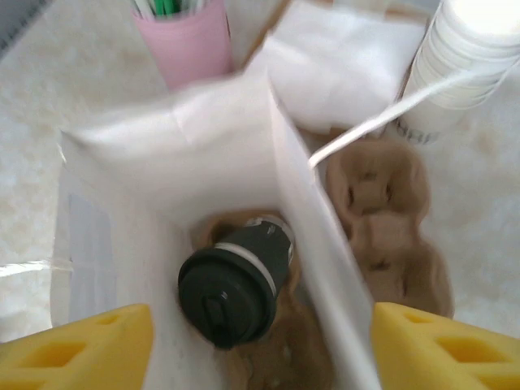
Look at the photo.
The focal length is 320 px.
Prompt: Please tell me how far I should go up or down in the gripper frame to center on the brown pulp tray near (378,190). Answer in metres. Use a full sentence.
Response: The TCP, moving up or down in the tool frame to center on the brown pulp tray near (378,190), needs to go 0.087 m down.

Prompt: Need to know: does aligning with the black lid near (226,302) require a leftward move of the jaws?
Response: yes

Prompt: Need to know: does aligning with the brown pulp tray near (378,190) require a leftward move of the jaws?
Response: no

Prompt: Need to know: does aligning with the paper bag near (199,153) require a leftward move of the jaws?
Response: yes

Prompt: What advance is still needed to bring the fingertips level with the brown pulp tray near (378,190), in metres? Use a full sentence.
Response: The gripper's remaining advance to be level with the brown pulp tray near (378,190) is 0.283 m.

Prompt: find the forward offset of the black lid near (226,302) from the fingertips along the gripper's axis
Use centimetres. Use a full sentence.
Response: The approach depth from the fingertips to the black lid near (226,302) is about 11.9 cm.

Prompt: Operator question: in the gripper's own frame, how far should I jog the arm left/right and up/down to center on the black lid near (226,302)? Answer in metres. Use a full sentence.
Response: Aligning the claw with the black lid near (226,302) in gripper coordinates takes 0.026 m left and 0.107 m down.

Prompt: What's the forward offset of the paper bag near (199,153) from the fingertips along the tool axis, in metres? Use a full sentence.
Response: The paper bag near (199,153) lies ahead of the gripper tips, along the gripper axis, by 0.150 m.

